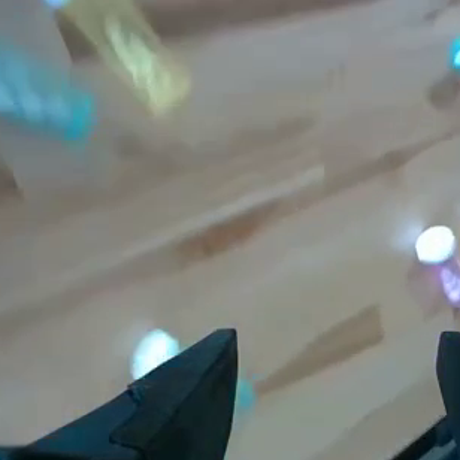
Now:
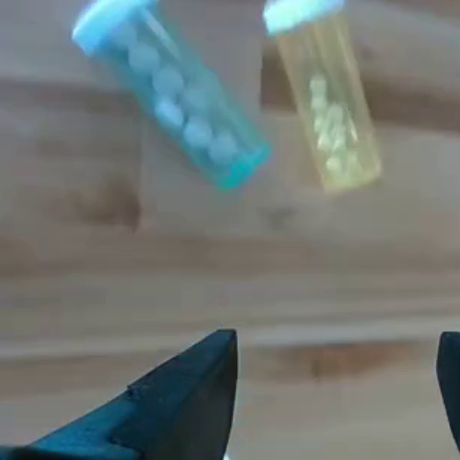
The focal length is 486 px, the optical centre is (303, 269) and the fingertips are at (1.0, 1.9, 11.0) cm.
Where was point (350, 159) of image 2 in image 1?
[164, 81]
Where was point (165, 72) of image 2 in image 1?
out of view
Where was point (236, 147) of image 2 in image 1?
[68, 104]
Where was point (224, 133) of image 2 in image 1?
[56, 98]
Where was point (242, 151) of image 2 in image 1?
[75, 106]
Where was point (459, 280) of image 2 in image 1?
[292, 144]
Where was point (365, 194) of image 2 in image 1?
[187, 105]
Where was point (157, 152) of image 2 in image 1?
[8, 131]
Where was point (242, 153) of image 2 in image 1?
[76, 107]
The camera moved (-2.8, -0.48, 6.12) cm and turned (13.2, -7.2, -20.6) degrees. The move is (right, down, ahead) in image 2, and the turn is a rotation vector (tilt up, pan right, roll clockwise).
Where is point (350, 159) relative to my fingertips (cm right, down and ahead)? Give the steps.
Match in image 1: (164, 81)
Lens distortion: small
Without the rotation = (164, 81) rotated by (-13.2, 7.2, 20.6) degrees = (283, 179)
Shift in x = 283 - 350 = -67 px
Pixels from centre = 283 - 303 = -20 px
Depth = (focal length * move right - pixels from centre * move ahead) / shift = (486 * (-2.8) - (-20) * 6.12) / (-67) = (-1360.8 - (-122.4)) / (-67) = -1238.4 / (-67) = 18.5 cm
Right of the camera = (x - centre x) * depth / focal length = (350 - 303) * 18.5 / 486 = 1.8 cm
Down from the camera = (y - centre y) * depth / focal length = (159 - 269) * 18.5 / 486 = -4.2 cm
From the fingertips = (right, down, depth) - fingertips = (1.8, -4.2, 18.5) - (1.0, 1.9, 11.0) = (0.8, -6.1, 7.5) cm
Would closing now pinch that exact spot? no
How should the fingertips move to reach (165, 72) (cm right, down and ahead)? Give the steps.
Match in image 1: out of view, so can't triangulate
Depth by eye ≈ 15.1 cm
Right of the camera = (x - centre x) * depth / focal length = (165 - 303) * 15.1 / 486 = -4.3 cm
Down from the camera = (y - centre y) * depth / focal length = (72 - 269) * 15.1 / 486 = -6.1 cm
From the fingertips = (right, down, depth) - fingertips = (-4.3, -6.1, 15.1) - (1.0, 1.9, 11.0) = (-5.3, -8.0, 4.1) cm
Would closing now pinch that exact spot? no
